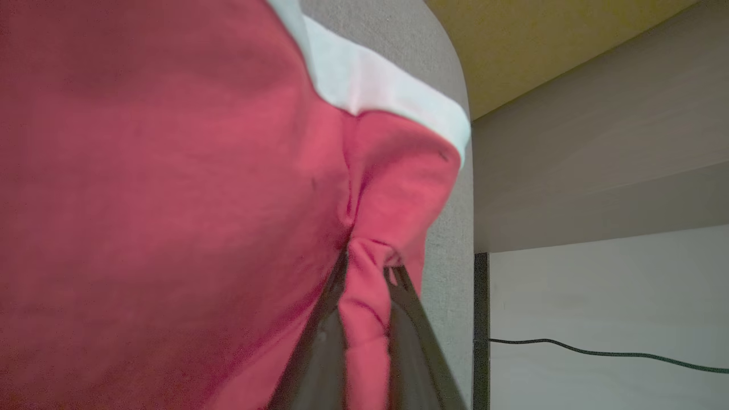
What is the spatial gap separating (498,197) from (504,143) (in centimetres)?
9.4

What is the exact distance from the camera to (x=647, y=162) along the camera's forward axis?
0.331 meters

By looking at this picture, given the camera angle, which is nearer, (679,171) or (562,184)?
(679,171)

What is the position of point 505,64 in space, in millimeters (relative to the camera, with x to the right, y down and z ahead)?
(198, -231, 391)

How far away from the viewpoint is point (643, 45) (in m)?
0.335

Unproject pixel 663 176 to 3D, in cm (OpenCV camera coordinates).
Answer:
(35.4, -6.2, 31.9)

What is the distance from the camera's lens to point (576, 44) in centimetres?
35.0

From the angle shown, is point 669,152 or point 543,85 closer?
point 669,152

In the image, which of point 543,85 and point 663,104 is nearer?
point 663,104

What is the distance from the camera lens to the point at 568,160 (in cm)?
40.1

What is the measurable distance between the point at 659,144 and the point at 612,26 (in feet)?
0.502

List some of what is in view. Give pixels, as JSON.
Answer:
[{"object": "red garment", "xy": [170, 170]}]

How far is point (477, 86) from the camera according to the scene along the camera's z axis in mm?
434

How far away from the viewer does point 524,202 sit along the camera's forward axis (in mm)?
446

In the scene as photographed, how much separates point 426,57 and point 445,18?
0.110 m

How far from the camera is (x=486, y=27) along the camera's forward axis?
0.342 metres

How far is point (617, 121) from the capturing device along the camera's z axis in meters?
0.356

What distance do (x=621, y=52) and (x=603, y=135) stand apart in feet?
0.365
